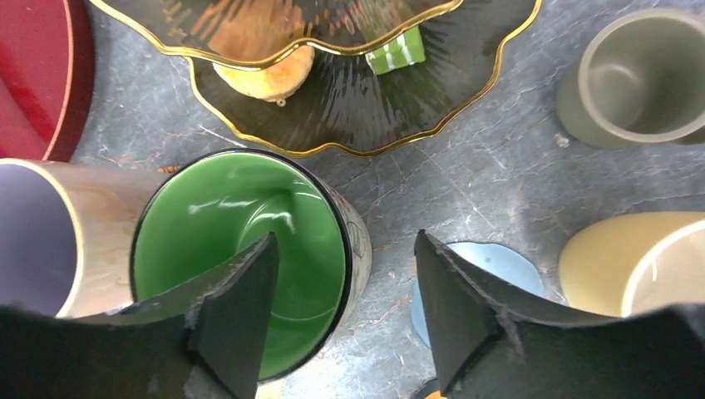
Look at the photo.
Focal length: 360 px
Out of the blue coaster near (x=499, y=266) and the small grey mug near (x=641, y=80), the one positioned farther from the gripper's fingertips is the small grey mug.
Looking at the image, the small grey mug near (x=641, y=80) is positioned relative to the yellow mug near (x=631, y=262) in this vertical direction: up.
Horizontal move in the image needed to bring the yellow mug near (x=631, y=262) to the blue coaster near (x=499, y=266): left.
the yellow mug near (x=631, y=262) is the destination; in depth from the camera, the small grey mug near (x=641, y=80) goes closer
